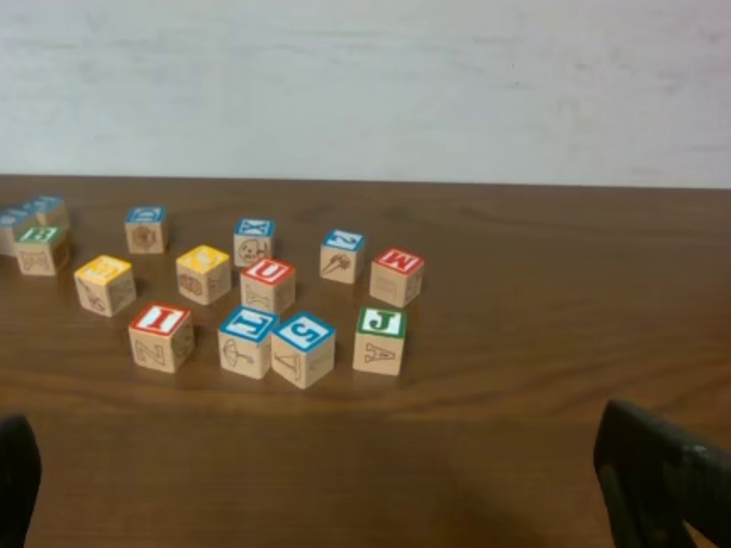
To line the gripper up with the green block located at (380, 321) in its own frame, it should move 4.6 cm right and 10.9 cm down.
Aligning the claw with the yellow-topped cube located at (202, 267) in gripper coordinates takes 7.6 cm left and 10.0 cm down.
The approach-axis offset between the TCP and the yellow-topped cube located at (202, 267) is 28.9 cm.
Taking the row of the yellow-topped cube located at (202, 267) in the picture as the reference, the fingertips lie below it.
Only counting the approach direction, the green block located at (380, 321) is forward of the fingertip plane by 22.8 cm.
